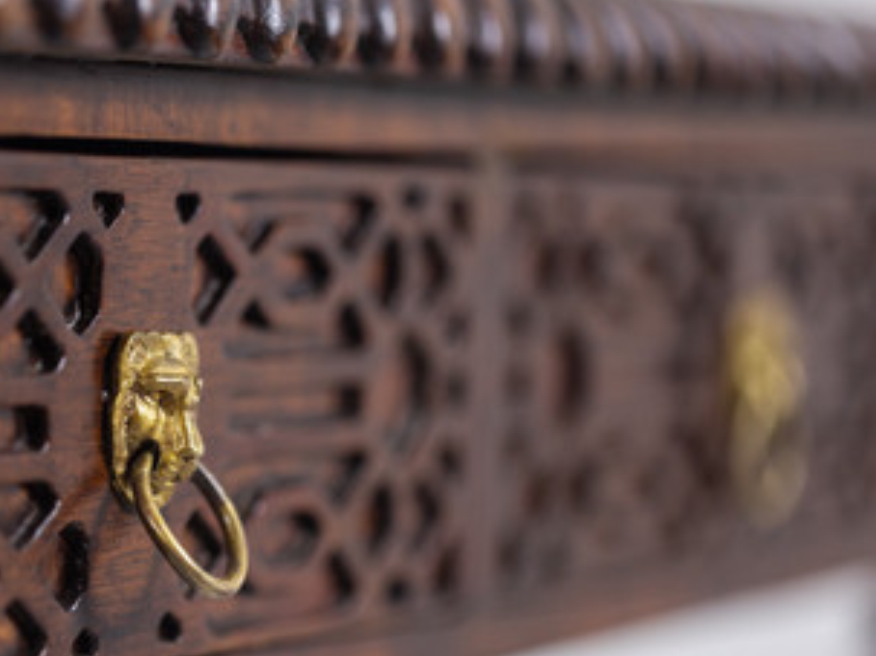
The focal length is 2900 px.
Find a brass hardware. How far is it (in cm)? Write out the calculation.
Position in the image: (169, 449)
Edges: (134, 333), (209, 593)
Apparent span = sqrt((209 - 134)^2 + (593 - 333)^2) = 271 px
Real span ≈ 5.3 cm
Depth = focal length * real span / apparent span = 2900 * 5.3 / 271 = 56.7 cm
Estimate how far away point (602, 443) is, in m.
0.725
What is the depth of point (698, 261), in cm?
75.1
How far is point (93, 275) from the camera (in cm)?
56.4
